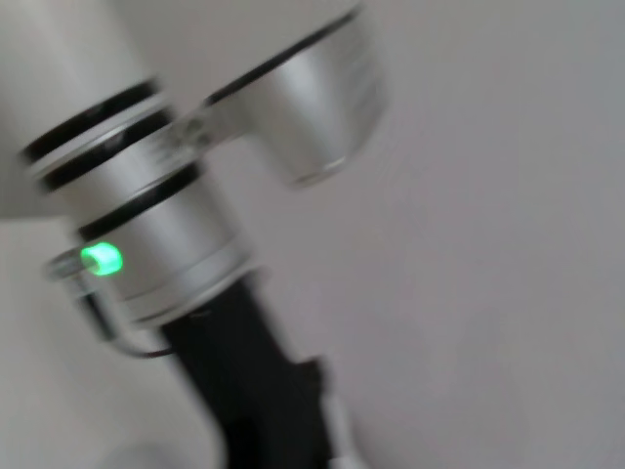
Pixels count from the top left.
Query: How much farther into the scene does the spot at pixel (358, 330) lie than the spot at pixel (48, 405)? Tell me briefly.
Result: 80 millimeters more distance.
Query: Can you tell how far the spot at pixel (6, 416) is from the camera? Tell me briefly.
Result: 455 millimeters from the camera.
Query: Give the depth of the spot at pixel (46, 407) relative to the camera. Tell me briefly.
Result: Approximately 473 millimeters.
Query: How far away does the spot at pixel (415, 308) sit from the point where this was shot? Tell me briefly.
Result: Maybe 508 millimeters.
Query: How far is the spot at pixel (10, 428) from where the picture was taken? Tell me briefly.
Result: The depth is 448 millimeters.
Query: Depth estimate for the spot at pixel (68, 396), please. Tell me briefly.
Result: That's 489 millimeters.
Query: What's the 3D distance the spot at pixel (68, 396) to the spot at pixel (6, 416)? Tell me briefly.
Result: Around 48 millimeters.
